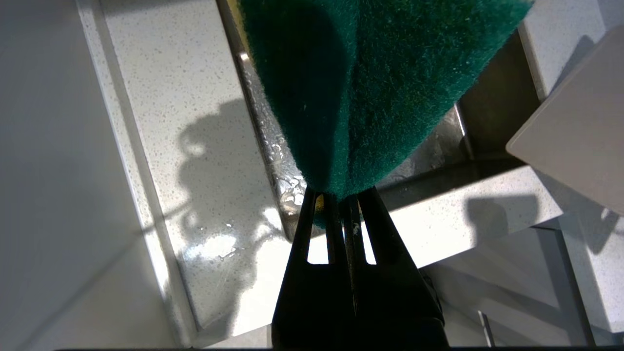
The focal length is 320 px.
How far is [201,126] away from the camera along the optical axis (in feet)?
1.232

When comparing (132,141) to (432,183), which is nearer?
(132,141)

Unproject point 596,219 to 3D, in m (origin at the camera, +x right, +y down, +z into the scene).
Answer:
(0.450, 0.062, 0.501)

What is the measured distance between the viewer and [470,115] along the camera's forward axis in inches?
25.21

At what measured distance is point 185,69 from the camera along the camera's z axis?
375mm

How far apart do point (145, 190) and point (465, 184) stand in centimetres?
41.4

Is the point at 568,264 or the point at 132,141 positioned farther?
the point at 568,264

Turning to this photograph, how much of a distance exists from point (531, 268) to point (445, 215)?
400 millimetres

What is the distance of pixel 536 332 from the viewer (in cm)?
73.7

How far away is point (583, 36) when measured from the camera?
50.8 centimetres

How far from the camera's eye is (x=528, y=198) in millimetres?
461

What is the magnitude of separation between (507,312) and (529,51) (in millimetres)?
657

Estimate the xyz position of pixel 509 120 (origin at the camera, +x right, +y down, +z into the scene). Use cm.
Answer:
(34.7, -10.6, 55.8)

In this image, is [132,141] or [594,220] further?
[594,220]

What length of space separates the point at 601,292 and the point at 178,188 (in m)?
0.687

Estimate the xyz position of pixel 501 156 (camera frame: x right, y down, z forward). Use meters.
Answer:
(0.352, -0.044, 0.589)

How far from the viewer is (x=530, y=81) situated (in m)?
0.501

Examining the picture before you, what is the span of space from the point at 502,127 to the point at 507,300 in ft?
1.596

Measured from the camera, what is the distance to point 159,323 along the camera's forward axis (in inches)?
14.66

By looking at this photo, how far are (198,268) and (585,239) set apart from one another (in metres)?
0.608

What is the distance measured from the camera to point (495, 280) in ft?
2.683
